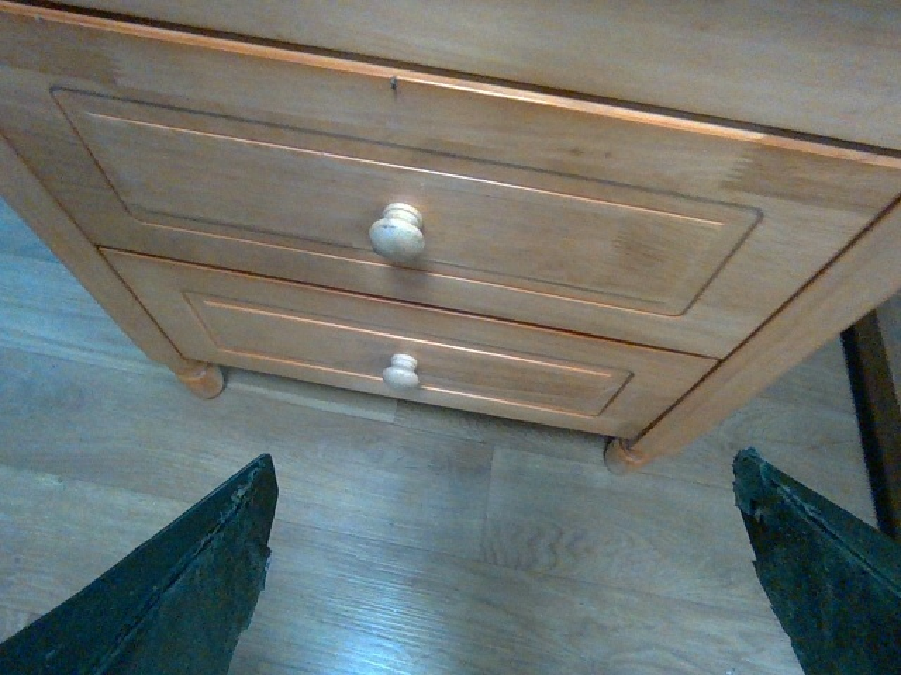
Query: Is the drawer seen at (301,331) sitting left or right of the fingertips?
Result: left
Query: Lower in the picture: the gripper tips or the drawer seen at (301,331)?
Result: the gripper tips
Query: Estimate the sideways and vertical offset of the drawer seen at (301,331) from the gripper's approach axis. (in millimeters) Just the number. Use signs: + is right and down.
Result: -110, 112
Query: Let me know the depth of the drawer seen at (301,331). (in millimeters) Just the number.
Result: 379
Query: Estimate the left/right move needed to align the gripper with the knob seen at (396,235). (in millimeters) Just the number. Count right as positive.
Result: -32
